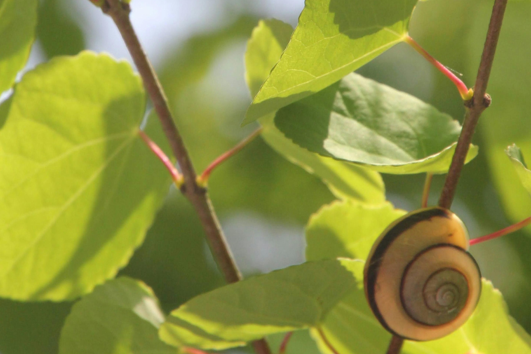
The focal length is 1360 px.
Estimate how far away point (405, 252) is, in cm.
21.1
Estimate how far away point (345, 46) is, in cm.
20.4
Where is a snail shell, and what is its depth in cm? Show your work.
Position in the image: (423, 275)
Edges: (414, 338), (431, 207)
Span in the image = sqrt((431 - 414)^2 + (338 - 207)^2) = 132 px
Physical span: about 2.0 cm
Distance = focal length * physical span / span in the image = 1360 * 2.0 / 132 = 20.6 cm
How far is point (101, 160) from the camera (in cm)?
25.2
